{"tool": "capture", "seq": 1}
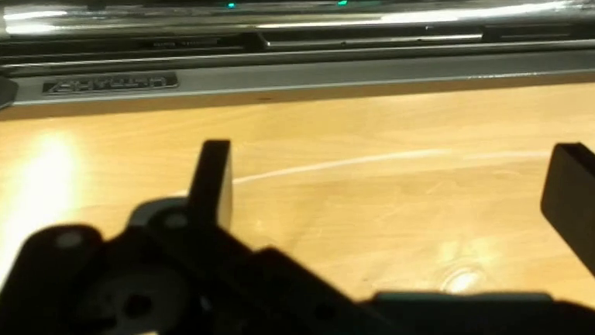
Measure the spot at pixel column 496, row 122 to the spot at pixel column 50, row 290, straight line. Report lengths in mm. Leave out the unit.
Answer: 425
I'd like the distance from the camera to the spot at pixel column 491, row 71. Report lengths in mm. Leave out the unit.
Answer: 445
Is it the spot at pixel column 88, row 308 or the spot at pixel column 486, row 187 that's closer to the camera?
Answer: spot at pixel column 88, row 308
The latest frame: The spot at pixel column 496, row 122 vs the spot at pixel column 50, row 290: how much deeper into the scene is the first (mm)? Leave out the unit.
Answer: 370
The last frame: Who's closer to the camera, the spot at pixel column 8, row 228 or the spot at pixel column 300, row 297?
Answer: spot at pixel column 300, row 297
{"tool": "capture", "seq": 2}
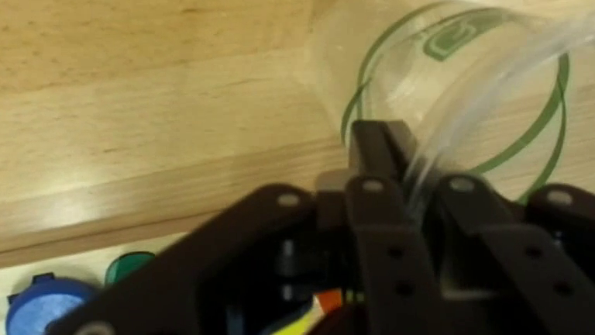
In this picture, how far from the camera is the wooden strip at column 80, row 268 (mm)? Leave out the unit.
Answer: 230
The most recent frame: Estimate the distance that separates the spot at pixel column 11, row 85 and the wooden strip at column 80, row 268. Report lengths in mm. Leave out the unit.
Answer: 78
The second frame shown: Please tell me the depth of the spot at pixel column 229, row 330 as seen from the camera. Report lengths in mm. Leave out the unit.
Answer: 103
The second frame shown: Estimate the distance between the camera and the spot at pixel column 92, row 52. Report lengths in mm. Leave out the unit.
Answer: 205
